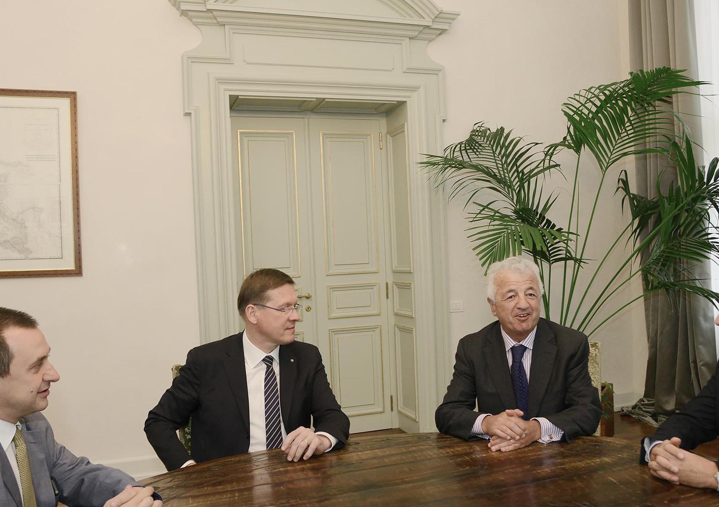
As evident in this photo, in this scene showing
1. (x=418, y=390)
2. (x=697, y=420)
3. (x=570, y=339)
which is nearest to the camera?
(x=697, y=420)

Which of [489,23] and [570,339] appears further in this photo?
[489,23]

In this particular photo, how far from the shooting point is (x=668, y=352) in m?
5.20

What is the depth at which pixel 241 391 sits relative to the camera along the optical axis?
8.55ft

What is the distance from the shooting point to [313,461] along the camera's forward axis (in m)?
2.17

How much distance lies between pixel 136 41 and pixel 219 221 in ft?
4.28

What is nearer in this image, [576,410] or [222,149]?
[576,410]

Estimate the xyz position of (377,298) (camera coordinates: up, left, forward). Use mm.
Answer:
(-371, -154, 5580)

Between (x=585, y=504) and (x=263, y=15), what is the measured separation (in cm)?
405

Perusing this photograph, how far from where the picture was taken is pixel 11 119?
4326 mm

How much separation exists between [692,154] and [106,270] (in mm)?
3942

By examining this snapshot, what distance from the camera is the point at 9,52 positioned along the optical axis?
4.33m

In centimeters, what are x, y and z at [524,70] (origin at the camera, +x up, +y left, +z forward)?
(149, -135, 553)

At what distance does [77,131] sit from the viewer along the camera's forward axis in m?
4.45

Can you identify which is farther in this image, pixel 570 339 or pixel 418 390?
pixel 418 390

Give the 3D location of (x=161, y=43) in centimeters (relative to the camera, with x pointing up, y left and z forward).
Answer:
(141, 134, 461)

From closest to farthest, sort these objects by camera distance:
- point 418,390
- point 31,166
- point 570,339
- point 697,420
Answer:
1. point 697,420
2. point 570,339
3. point 31,166
4. point 418,390

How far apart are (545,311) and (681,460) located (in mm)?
3125

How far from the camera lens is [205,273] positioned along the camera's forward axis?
466cm

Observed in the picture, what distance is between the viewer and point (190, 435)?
2728mm

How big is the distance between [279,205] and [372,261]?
90 cm

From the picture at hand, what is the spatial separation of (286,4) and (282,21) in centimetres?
14

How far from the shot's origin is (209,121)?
4.66 m
